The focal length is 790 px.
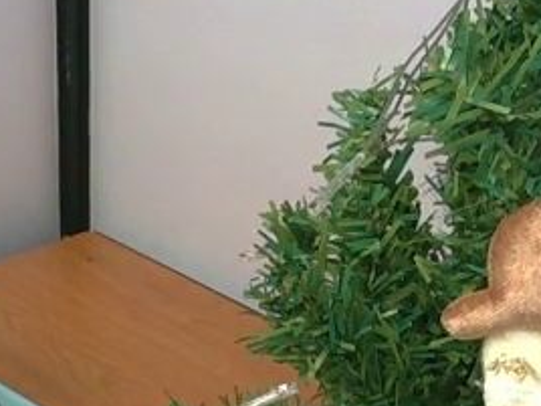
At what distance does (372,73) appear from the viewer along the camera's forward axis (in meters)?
0.713

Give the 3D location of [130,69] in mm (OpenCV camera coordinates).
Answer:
(-159, -149, 898)

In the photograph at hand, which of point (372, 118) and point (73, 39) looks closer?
point (372, 118)

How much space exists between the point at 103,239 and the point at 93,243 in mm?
15

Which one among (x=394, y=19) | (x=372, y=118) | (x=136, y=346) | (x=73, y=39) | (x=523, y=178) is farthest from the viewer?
(x=73, y=39)

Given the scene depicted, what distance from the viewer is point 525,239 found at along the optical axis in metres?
0.191

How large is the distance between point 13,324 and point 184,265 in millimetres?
231

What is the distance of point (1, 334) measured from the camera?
73.4 cm

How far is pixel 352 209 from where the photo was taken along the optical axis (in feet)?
0.849

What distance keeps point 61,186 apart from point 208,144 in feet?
0.816

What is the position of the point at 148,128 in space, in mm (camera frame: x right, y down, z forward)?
(-140, -84, 901)

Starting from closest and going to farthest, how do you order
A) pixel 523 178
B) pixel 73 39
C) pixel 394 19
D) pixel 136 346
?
1. pixel 523 178
2. pixel 394 19
3. pixel 136 346
4. pixel 73 39

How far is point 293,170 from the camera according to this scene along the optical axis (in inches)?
31.03

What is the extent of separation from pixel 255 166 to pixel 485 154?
2.000ft

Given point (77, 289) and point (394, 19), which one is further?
point (77, 289)

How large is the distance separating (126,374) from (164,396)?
0.048m

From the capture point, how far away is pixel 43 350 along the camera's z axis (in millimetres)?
717

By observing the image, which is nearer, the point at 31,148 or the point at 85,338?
the point at 85,338

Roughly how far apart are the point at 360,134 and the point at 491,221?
0.066 meters

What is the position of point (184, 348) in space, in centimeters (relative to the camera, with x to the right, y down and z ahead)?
(-8.3, 14.0, 75.1)

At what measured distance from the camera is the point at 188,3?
2.696 feet

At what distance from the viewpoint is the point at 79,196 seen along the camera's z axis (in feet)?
3.256

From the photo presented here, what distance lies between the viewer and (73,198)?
993 mm
